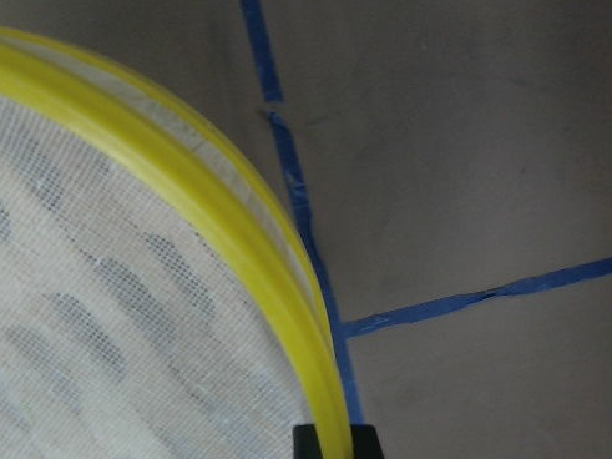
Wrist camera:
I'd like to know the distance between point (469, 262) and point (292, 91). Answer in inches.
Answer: Around 5.4 in, point to point.
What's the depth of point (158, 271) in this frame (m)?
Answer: Looks like 0.152 m.
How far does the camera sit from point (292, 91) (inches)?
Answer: About 12.4 in.
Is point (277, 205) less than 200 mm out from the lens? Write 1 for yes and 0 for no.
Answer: 1
